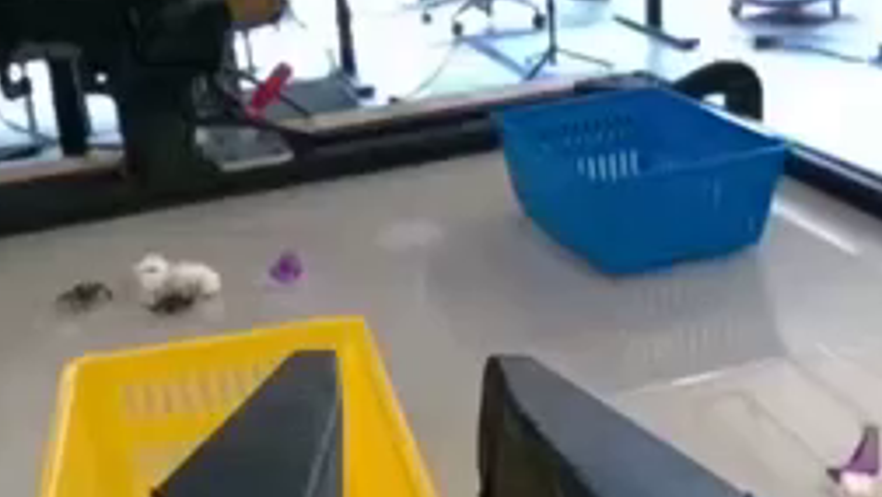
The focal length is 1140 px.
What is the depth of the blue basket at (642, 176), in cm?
60.8
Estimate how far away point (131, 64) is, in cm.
71.8
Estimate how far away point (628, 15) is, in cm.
400.7
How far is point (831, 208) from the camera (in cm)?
62.7
